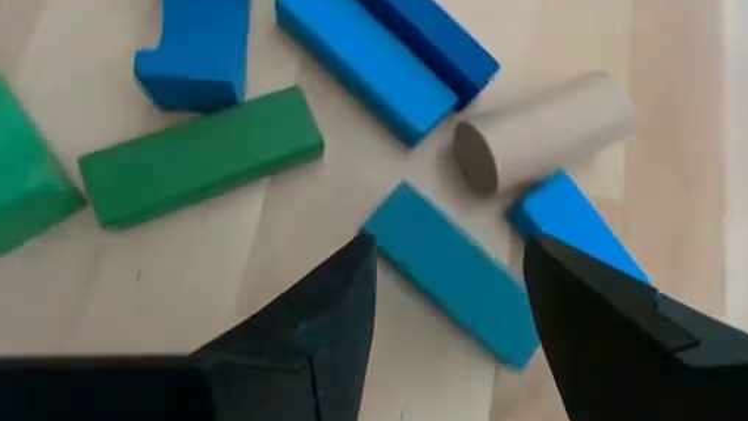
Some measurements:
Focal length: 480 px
Which way would you flick the plain wood cylinder at (523, 139), left or right from the camera's view, to widen its gap to the blue bar block at (323, 18)?
Right
Moving a pointer rightward across the image, is the blue bar block at (323, 18) reached after the green bar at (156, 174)?
Yes
Measuring each object's horizontal distance from the right edge of the image, which is farther, the green bar or the plain wood cylinder at (523, 139)?
The green bar
